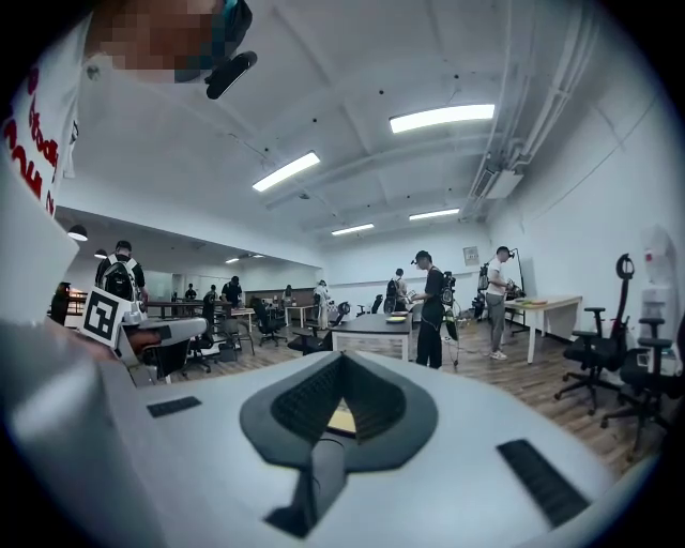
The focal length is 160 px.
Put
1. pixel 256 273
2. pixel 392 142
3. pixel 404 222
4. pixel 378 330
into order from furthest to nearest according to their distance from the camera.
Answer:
pixel 256 273 > pixel 404 222 > pixel 392 142 > pixel 378 330

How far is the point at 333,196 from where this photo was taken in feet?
12.23

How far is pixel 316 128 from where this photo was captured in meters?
2.01

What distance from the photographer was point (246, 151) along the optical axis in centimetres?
216.6

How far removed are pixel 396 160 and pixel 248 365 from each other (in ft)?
13.78

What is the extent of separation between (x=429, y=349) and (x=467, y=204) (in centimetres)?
375.7

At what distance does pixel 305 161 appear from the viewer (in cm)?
179.2

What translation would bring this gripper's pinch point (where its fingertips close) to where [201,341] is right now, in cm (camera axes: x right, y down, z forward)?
(-205.2, 97.5, 171.3)

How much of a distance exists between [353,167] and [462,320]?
449.6 centimetres

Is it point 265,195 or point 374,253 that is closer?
point 265,195

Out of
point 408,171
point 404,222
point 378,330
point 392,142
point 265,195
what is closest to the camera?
point 378,330

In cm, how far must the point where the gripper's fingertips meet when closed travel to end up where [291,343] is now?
219.8

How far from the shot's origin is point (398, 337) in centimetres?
132.6

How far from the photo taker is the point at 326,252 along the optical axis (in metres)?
5.82

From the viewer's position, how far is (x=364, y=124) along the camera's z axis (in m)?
1.97

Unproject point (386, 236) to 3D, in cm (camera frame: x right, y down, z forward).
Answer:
(141.0, -113.8, 497.4)

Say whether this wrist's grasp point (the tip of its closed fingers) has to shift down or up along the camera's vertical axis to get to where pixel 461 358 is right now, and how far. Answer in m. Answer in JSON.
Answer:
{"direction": "down", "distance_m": 1.240}

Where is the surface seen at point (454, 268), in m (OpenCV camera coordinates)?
(3.174, -0.106, 4.068)

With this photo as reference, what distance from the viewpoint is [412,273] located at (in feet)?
15.07

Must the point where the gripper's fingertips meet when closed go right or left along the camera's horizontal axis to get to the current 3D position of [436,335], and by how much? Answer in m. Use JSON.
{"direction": "right", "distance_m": 1.111}

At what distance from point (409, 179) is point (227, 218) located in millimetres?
3976

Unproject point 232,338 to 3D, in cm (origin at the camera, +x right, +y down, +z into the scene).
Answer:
(-208.6, 127.6, 261.5)

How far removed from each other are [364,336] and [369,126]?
2925mm

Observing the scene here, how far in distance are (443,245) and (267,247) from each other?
483.4cm

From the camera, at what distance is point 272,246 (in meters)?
3.97

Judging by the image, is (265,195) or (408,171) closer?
(408,171)

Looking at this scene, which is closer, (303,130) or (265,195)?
(303,130)
